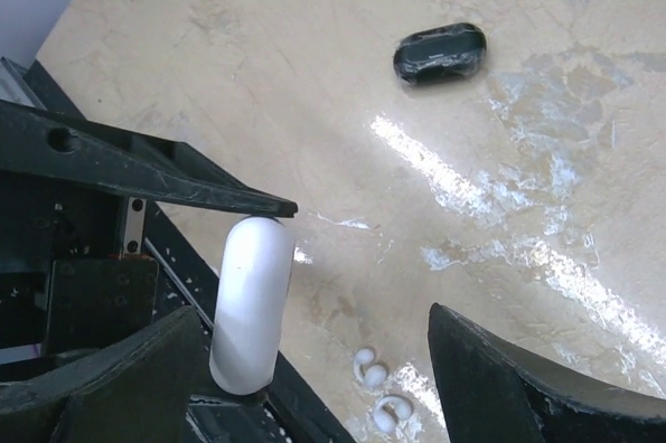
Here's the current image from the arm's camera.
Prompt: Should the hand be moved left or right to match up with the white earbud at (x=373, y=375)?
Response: Right

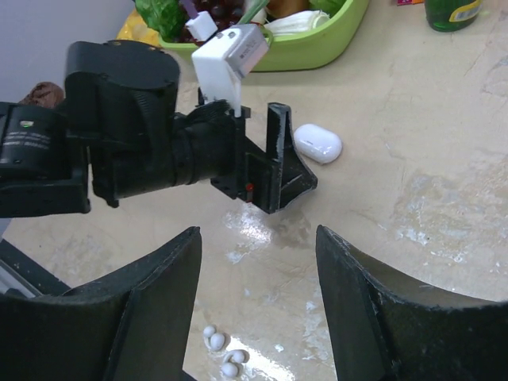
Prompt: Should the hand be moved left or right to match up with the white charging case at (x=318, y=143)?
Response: Right

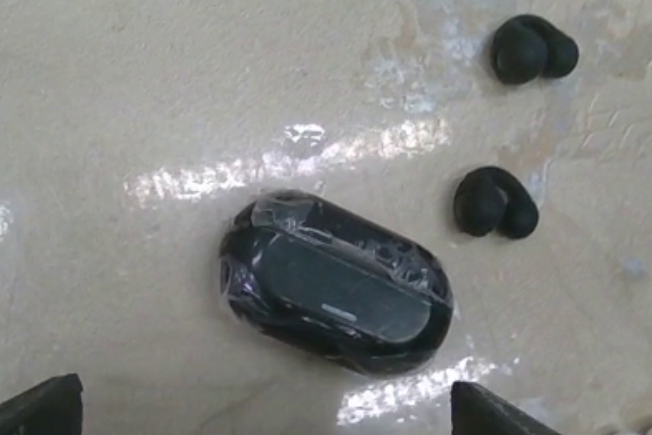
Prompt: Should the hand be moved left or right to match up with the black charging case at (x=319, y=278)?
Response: Right

